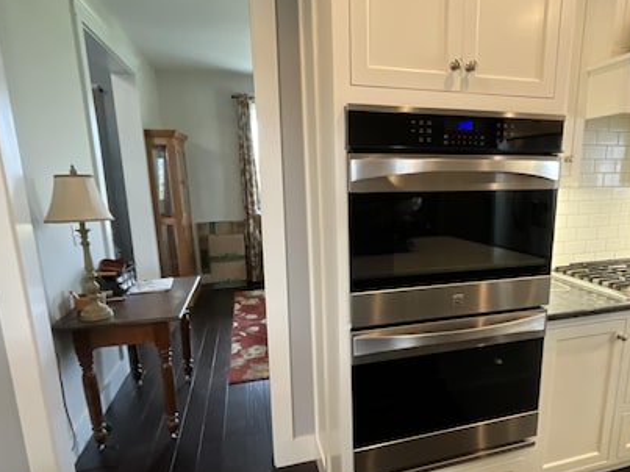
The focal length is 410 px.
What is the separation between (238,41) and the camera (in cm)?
421

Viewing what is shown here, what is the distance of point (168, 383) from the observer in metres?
2.25

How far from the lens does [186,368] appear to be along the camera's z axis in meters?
3.11

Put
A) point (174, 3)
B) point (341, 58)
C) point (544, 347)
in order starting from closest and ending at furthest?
point (341, 58)
point (544, 347)
point (174, 3)

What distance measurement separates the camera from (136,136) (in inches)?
176

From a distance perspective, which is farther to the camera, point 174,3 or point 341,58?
point 174,3

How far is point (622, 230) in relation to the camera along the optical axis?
220cm

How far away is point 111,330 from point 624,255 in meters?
2.82

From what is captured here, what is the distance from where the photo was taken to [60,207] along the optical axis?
200cm

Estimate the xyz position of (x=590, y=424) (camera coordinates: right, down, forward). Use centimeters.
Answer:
(124, 85, 165)

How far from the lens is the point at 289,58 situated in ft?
6.00

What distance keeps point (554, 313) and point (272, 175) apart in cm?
130

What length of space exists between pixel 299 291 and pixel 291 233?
11.0 inches

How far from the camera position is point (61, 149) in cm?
249

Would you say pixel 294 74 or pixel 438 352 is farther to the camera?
pixel 294 74

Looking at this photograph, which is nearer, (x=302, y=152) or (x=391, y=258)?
(x=391, y=258)

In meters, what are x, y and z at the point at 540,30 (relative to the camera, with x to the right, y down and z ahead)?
(0.75, -0.68, 1.34)

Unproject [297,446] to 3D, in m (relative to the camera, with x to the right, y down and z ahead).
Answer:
(-0.07, 1.07, 2.06)

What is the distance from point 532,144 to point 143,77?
14.3ft

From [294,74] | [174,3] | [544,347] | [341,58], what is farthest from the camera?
[174,3]

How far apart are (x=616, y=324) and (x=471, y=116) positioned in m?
1.11

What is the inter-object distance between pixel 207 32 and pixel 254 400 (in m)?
3.20

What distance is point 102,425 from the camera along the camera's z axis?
2.25 metres
